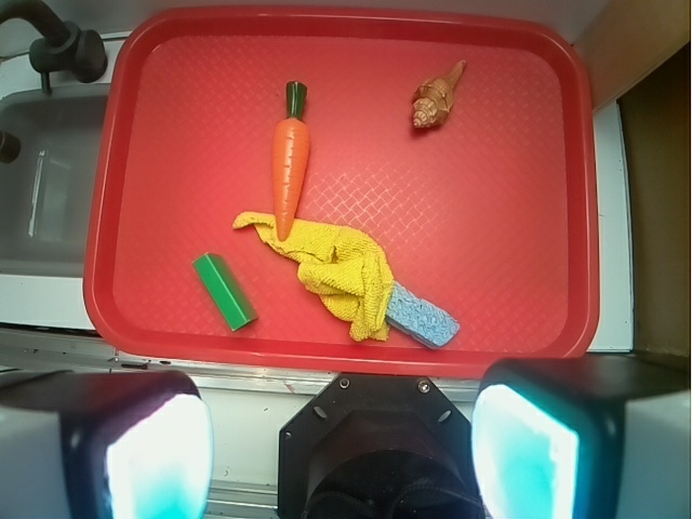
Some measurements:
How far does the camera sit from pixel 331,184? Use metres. Roughly 0.293 metres.
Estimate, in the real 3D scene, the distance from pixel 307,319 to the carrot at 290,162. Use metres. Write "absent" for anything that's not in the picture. Roughly 0.122 metres.
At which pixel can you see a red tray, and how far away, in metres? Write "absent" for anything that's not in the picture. 497,215, 0.287 metres
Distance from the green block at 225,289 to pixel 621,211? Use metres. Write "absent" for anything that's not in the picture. Roughly 0.332 metres.
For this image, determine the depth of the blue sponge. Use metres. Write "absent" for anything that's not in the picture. Roughly 0.260 metres.
